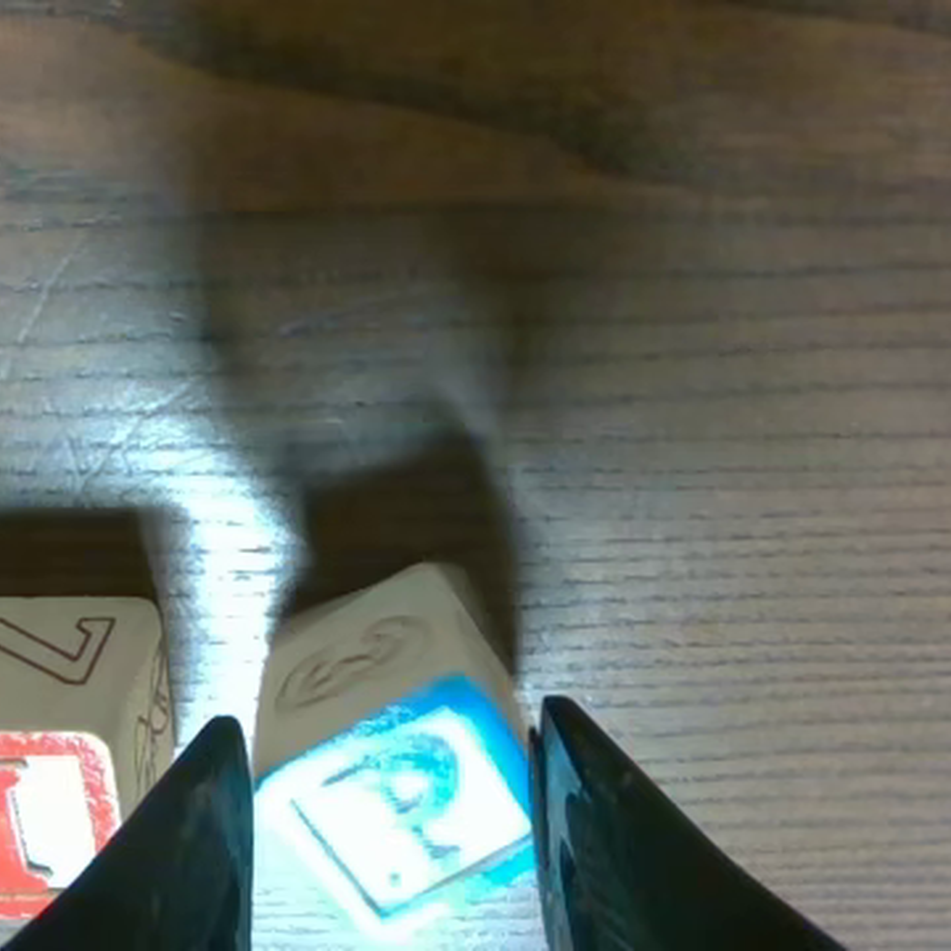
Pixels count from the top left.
Prompt: Are you pointing at the block @ 19,730 closely enough that the miss is under 2.3 centimeters?
a. No b. Yes
Response: a. No

Prompt: Sideways, where's the cube @ 389,717 compared to the fingertips? (Unit: centimeters)
Response: right by 0.2 centimeters

